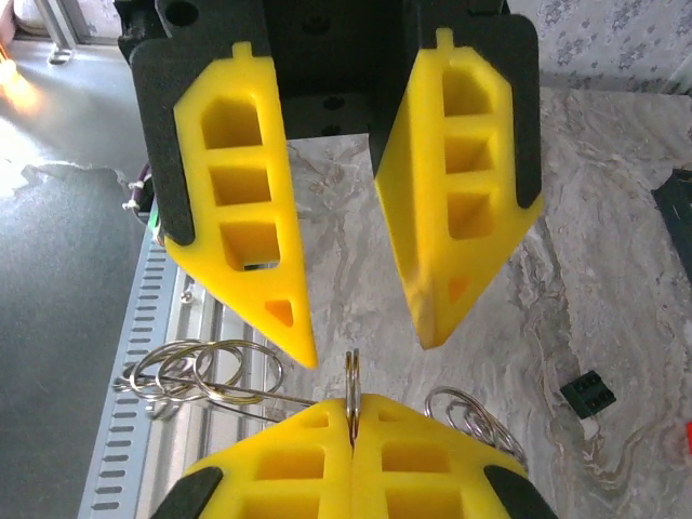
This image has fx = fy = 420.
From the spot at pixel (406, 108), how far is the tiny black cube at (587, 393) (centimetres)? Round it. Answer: 38 cm.
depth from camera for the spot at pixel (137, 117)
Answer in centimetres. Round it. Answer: 54 cm.
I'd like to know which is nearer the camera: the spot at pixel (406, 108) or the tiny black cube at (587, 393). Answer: The spot at pixel (406, 108).
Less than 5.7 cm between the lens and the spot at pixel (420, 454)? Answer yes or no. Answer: No.
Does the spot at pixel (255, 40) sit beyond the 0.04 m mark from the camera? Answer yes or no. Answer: Yes.
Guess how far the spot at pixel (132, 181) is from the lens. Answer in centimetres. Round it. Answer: 48 cm.
